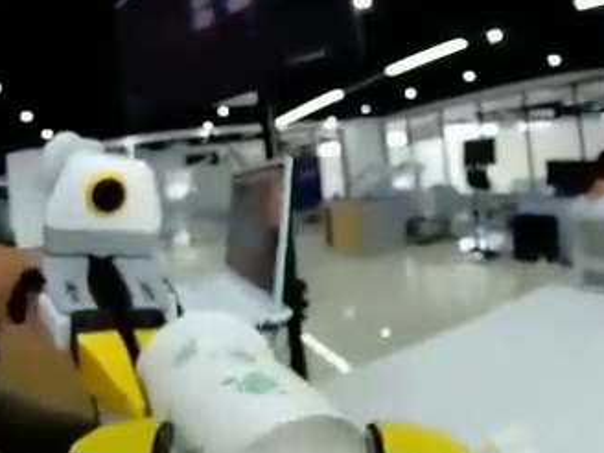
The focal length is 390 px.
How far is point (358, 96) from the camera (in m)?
5.525
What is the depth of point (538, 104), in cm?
424.8
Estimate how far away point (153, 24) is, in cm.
68.6
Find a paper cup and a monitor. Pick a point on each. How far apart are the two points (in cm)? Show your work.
Paper cup: pixel (267, 450), depth ~ 11.2 cm
Monitor: pixel (258, 205), depth ~ 69.2 cm
Difference in the image plane ~ 14.8 cm
Depth difference = 69.2 - 11.2 = 58.0 cm
Distance = sqrt(difference in the image plane**2 + depth difference**2) = sqrt(14.8**2 + 58.0**2) = 59.9 cm
